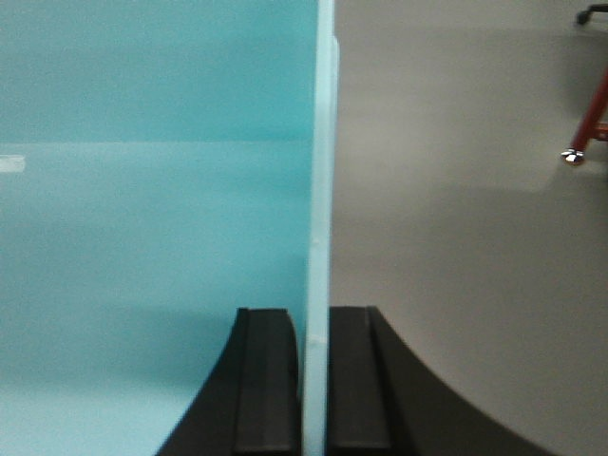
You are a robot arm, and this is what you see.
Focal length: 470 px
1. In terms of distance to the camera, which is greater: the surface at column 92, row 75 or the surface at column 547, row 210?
The surface at column 547, row 210
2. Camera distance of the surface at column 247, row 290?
24.1cm
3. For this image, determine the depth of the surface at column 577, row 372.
121.2cm
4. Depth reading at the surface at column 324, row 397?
8.9cm
